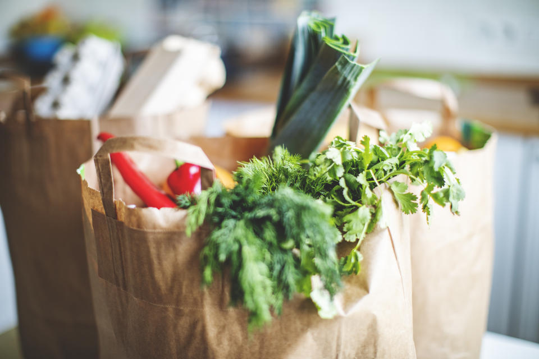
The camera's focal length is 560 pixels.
The z-distance from the camera to the fresh dill bunch at (266, 243) is 48.0 cm.
Measured across, the fresh dill bunch at (266, 243) comes to 14.2 cm.
The width across the red chili pepper at (137, 179) works out to 2.2 cm.
The real-world width of the paper bag handle at (147, 148) is close to 10.1 cm.
Between the blue bowl at (40, 48) and the red chili pepper at (137, 179), the distance is 155.3 cm.
